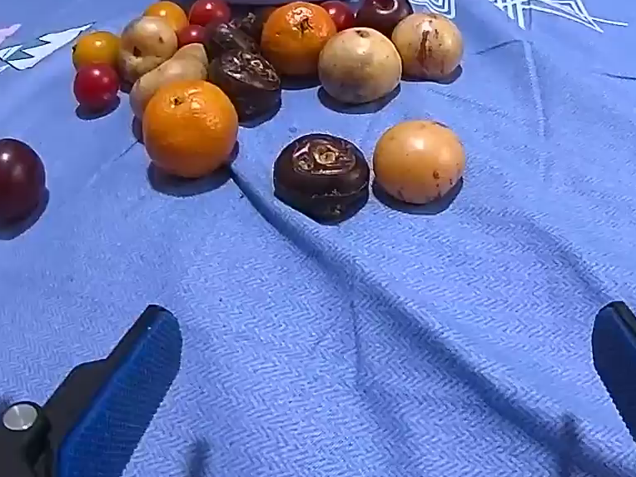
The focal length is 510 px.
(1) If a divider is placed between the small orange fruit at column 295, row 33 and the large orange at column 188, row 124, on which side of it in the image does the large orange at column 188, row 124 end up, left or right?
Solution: Left
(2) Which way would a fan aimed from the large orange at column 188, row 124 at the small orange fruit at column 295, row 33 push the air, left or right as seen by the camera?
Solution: Right
